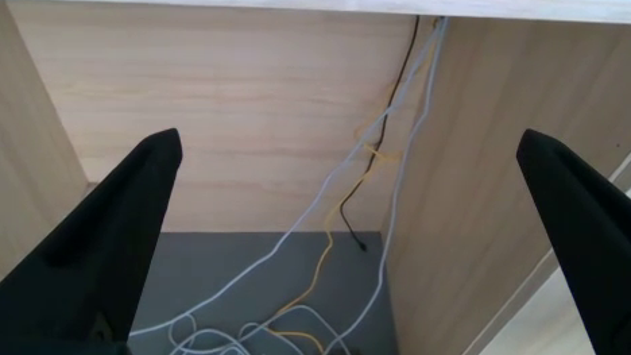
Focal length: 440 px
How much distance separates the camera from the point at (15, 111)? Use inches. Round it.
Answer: 30 in.
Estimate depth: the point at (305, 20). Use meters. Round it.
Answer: 0.76 m.
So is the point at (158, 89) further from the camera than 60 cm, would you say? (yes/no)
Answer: Yes.
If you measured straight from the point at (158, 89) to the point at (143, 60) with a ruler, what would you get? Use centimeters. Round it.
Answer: 7 cm.
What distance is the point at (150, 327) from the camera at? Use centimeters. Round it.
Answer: 106 cm.
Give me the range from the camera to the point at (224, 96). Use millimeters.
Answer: 874 mm.
